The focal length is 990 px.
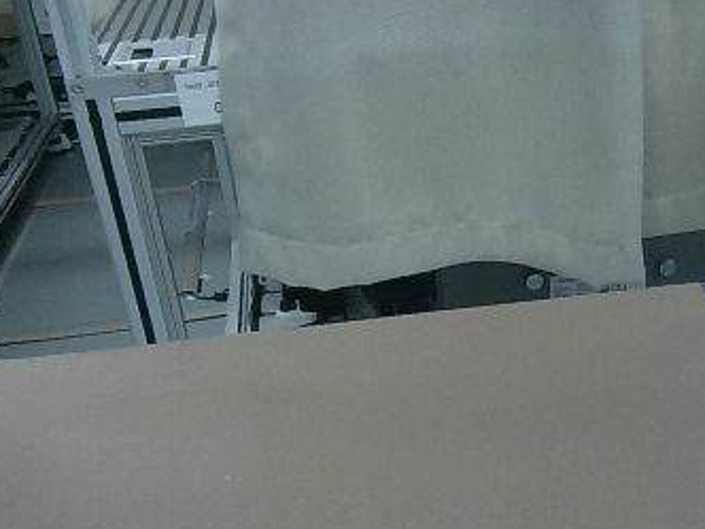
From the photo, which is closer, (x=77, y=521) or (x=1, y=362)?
(x=77, y=521)

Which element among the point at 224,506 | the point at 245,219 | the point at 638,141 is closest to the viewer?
the point at 224,506

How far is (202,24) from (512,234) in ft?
1.358

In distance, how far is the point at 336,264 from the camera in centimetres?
103.4

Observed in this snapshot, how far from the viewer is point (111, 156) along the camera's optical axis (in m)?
1.003

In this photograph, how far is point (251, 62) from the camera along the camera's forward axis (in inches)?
37.51

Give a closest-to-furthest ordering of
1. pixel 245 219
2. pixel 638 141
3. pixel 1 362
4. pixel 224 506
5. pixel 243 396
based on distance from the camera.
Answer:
pixel 224 506
pixel 243 396
pixel 1 362
pixel 638 141
pixel 245 219

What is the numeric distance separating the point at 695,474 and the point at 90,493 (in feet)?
0.698

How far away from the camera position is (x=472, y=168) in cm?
102.2

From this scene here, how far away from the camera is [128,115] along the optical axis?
3.237 feet

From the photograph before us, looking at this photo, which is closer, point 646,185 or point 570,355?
point 570,355

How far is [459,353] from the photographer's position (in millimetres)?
412

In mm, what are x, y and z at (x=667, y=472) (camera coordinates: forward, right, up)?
(329, 109, -72)

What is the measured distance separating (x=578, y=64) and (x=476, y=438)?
2.136ft

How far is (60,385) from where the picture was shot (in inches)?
16.55

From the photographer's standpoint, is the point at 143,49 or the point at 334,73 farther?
the point at 143,49

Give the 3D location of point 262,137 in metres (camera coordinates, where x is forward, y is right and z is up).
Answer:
(0.980, -0.086, 0.122)

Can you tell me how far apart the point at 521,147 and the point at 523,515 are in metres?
0.721

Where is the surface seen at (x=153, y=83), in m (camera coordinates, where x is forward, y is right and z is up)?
(0.976, -0.186, 0.169)

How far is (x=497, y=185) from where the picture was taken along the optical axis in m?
1.026

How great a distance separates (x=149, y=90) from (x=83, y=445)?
64.8 centimetres

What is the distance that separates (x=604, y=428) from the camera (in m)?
0.355

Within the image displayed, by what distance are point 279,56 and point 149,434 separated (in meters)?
0.621
